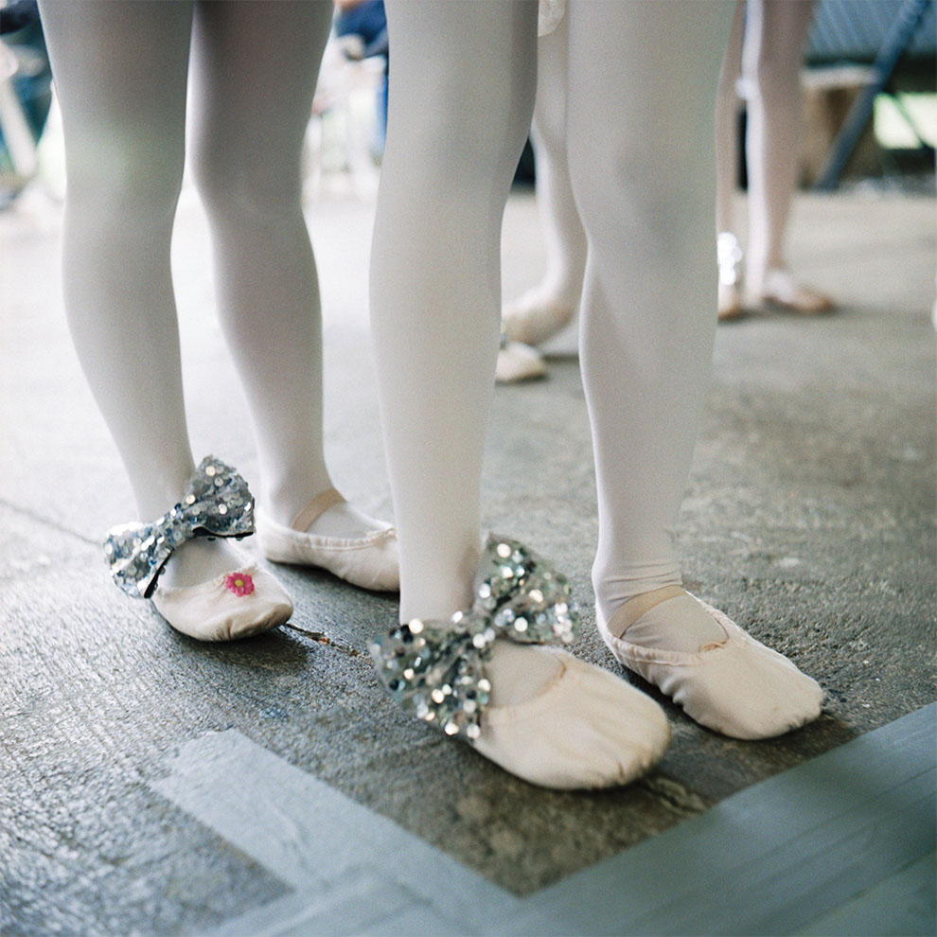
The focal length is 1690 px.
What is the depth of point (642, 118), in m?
0.945
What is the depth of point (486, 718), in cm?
96.2
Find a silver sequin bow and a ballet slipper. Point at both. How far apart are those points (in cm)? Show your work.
Silver sequin bow: pixel (470, 635), depth ≈ 96.6 cm
Ballet slipper: pixel (553, 713), depth ≈ 95.0 cm
Offset across the image ≈ 6.3 cm
Depth offset = 96.6 − 95.0 = 1.6 cm
Distance = √(offset across the image² + depth offset²) = √(6.3² + 1.6²) = 6.5 cm
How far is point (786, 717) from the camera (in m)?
0.990
